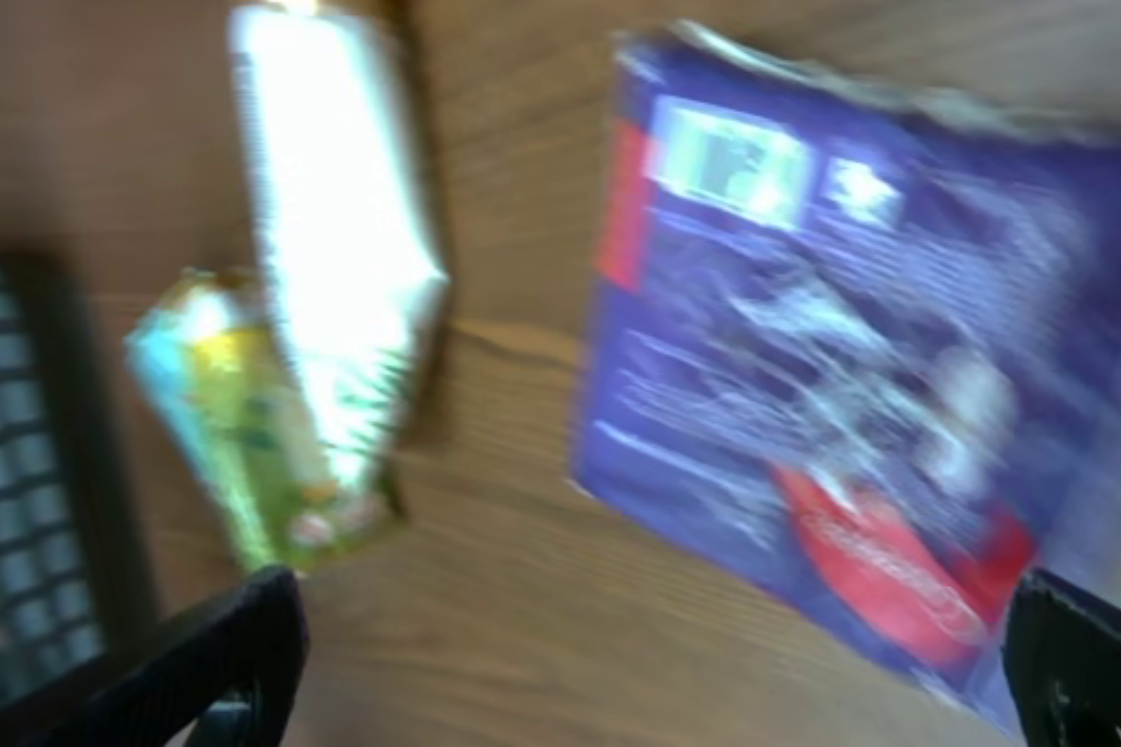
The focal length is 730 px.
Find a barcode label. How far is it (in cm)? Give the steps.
Pixel: (729, 159)
Edge pixels: (717, 206), (741, 115)
Apparent size = √((741 - 717)² + (206 - 115)²) = 94 px
True size ≈ 2.0 cm
Depth = focal length · true size / apparent size = 730 · 2.0 / 94 = 15.5 cm
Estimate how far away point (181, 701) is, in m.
0.071
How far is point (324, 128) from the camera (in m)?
0.253
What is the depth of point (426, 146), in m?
0.283
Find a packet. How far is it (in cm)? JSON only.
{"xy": [219, 389], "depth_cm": 29.9}
